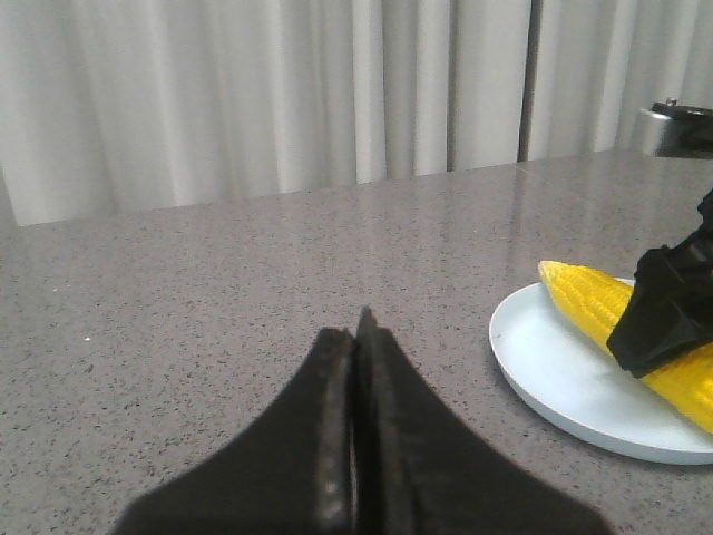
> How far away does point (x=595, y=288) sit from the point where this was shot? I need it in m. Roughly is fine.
0.38 m
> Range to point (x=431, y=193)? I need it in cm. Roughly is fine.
71 cm
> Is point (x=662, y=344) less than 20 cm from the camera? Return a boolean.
false
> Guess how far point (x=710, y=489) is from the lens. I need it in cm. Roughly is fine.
28 cm
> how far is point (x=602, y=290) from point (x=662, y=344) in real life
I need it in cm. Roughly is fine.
9 cm
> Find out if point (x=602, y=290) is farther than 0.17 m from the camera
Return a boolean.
true
